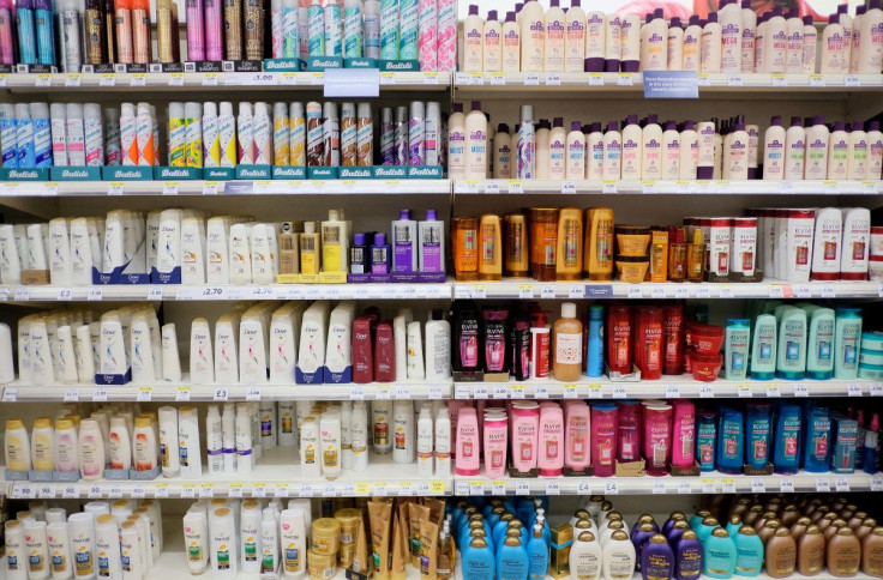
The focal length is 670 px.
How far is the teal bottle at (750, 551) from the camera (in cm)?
293.9
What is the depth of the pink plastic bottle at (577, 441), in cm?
306.6
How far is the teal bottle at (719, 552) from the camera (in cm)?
293.0
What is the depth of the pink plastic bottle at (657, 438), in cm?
308.8
